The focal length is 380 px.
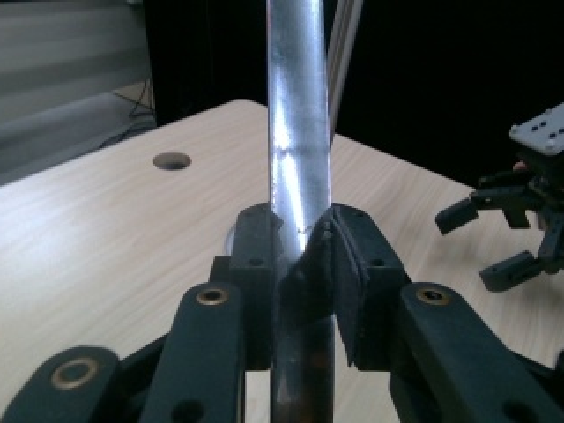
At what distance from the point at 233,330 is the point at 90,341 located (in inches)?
10.51

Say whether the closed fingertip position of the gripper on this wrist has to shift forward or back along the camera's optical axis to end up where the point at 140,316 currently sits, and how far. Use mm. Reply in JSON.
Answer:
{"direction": "forward", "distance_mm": 187}

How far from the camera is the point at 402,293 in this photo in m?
0.073

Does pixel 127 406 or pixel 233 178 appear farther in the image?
pixel 233 178

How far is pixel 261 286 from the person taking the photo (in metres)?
0.076

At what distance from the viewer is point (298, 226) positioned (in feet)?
0.321

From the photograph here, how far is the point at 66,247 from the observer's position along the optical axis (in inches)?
13.64

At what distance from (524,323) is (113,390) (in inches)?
15.92

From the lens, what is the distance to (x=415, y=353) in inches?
2.55

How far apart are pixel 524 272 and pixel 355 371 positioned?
0.495ft

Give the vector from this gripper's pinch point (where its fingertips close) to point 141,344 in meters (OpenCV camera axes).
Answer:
(-0.110, 0.093, 0.169)

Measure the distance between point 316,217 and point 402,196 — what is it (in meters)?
0.434

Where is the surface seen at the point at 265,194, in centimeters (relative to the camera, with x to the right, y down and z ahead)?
(-2.1, -2.0, 46.5)

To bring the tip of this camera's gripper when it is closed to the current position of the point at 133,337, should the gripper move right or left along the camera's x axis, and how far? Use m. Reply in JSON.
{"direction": "left", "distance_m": 0.118}

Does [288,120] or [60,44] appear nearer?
[288,120]

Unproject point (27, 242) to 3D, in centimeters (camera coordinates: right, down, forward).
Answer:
(-23.7, 2.9, 34.4)

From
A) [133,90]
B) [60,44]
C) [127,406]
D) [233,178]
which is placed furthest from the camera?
[133,90]

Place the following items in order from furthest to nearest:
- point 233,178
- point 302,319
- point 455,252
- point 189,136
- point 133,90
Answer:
1. point 133,90
2. point 189,136
3. point 233,178
4. point 455,252
5. point 302,319

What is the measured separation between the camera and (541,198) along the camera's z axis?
0.335 metres

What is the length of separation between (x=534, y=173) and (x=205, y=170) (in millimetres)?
355

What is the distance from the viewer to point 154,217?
40.0cm

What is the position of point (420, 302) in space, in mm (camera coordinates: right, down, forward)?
(25, 16, 70)

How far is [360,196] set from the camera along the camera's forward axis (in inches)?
19.25

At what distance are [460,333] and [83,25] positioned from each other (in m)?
1.762

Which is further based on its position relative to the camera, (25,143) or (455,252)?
(25,143)

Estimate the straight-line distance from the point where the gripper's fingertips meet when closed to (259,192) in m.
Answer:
0.357

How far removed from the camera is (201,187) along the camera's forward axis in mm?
457
